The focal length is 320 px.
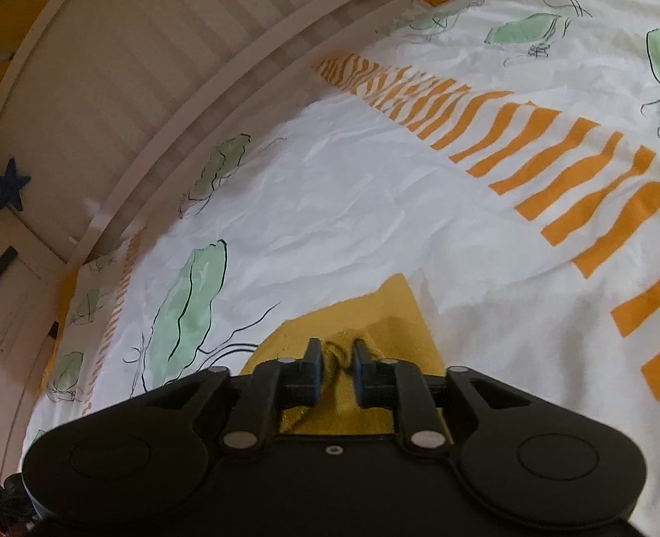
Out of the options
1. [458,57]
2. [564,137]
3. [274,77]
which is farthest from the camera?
[274,77]

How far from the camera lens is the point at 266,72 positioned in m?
0.877

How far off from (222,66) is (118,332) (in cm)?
82.8

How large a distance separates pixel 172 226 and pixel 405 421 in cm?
85.1

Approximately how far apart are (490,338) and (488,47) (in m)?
0.413

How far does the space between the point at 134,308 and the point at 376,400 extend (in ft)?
2.284

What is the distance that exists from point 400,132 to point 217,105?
85.7 centimetres

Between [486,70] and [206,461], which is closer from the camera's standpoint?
[206,461]

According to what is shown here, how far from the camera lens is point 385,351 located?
149mm

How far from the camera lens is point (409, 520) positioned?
0.119 feet

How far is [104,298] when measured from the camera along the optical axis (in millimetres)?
829

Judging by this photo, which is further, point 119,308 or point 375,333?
point 119,308

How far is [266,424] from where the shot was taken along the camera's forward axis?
0.202 feet

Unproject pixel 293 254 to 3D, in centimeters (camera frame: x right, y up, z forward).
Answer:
(-3.2, 1.3, 28.4)

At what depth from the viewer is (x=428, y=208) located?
0.680 ft

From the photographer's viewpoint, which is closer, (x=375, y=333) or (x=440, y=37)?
(x=375, y=333)

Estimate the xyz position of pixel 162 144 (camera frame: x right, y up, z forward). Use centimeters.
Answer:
(-57.8, 42.6, 92.9)

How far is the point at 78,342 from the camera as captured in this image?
28.23 inches

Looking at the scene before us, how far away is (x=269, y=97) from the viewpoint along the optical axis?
0.870m

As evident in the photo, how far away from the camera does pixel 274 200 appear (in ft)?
1.333

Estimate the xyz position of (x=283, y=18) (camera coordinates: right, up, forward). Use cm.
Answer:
(-15.4, 79.9, 77.8)

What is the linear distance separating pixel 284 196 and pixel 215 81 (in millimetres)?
744

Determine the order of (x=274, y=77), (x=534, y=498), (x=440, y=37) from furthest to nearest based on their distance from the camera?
(x=274, y=77) → (x=440, y=37) → (x=534, y=498)
